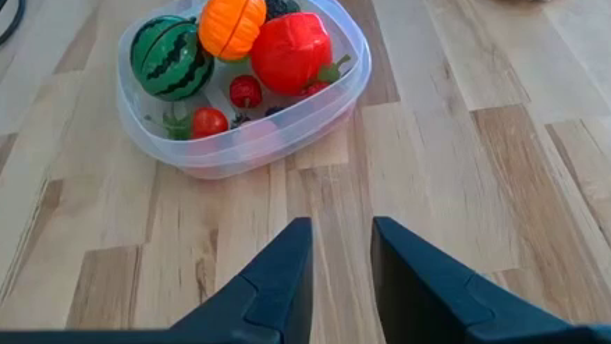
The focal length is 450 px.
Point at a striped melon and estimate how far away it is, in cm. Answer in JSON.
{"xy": [170, 57], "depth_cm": 30.0}
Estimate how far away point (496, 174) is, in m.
0.275
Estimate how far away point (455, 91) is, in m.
0.323
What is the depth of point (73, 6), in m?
0.474
